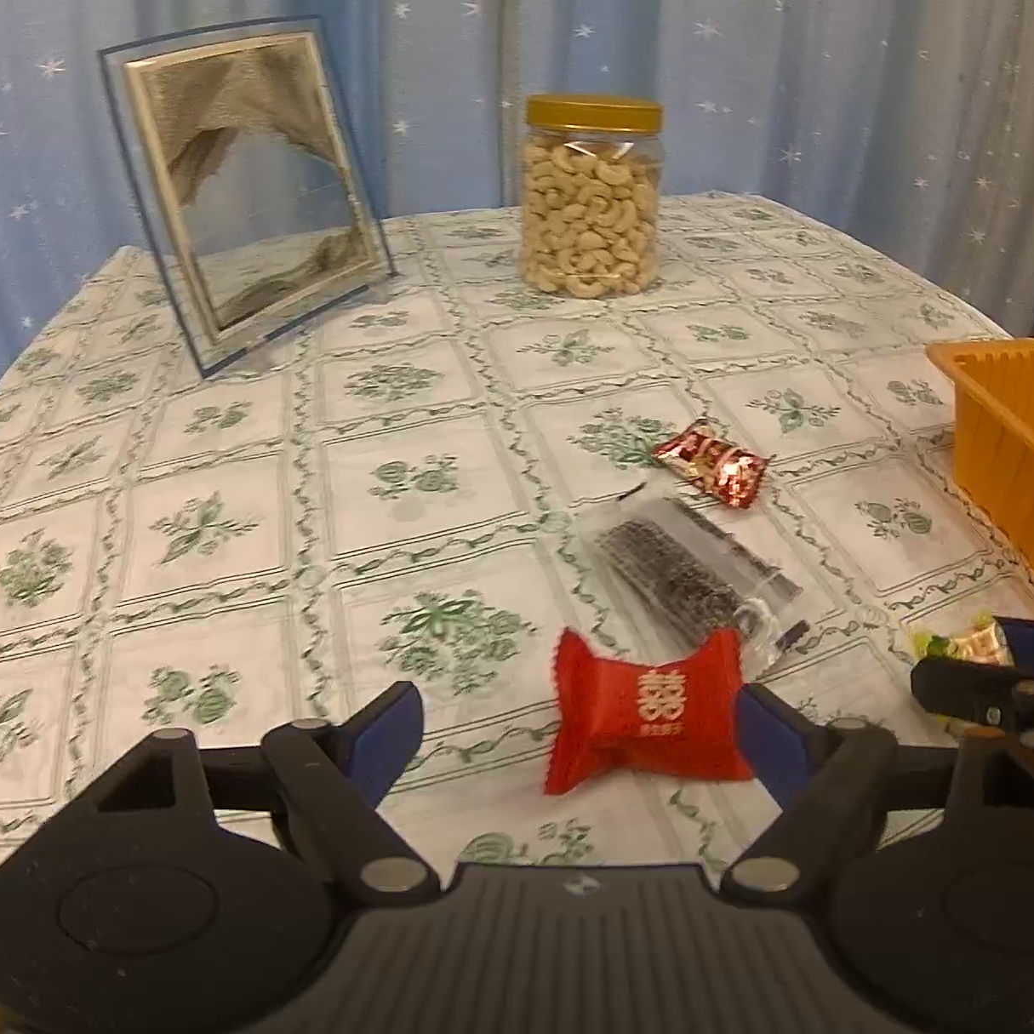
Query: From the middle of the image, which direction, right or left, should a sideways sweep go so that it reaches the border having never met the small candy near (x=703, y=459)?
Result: left
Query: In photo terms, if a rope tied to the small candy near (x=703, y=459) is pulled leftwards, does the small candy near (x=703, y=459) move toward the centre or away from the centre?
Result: toward the centre
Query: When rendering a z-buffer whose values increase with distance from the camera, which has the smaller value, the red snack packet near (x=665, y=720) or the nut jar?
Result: the red snack packet
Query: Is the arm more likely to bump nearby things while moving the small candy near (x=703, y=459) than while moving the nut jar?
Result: no
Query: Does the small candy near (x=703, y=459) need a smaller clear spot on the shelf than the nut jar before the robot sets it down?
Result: yes
